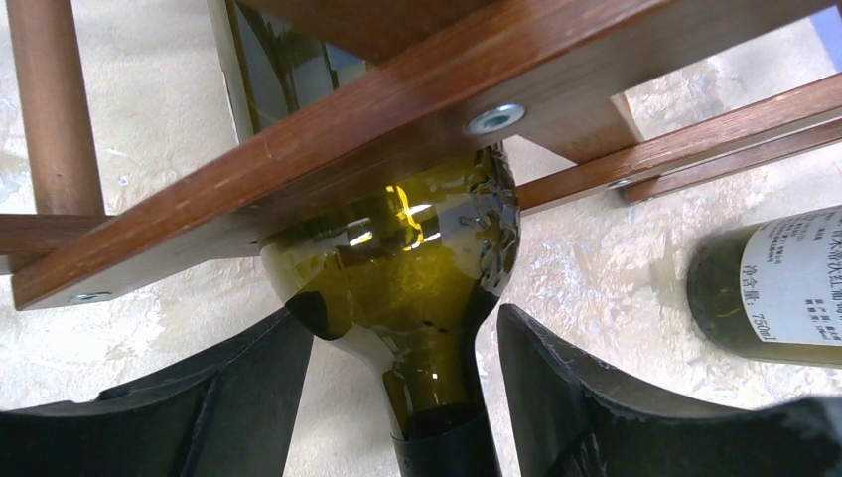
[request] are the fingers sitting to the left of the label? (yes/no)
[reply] Yes.
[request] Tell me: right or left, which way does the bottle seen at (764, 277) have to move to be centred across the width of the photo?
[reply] left
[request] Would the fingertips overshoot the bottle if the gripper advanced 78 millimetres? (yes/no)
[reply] Yes.
